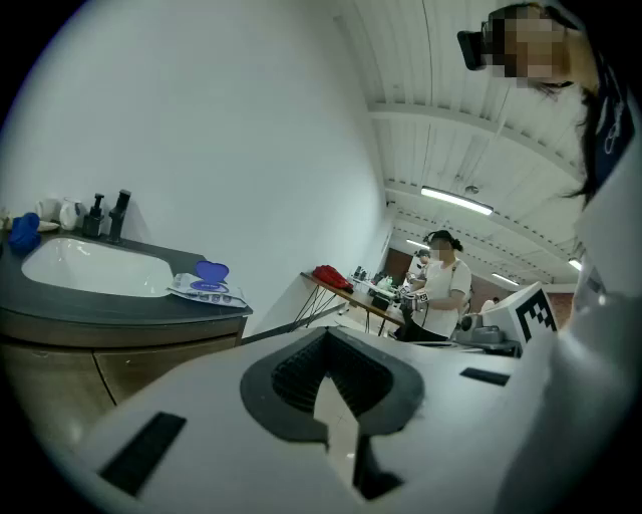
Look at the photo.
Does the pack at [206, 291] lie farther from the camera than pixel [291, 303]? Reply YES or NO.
NO
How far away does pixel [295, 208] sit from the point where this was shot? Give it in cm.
109.4 centimetres
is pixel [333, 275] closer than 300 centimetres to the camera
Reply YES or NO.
YES
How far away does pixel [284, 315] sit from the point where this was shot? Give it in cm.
146.4 centimetres
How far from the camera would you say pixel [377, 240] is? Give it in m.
3.836 metres
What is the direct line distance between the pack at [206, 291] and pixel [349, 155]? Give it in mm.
1736 millimetres
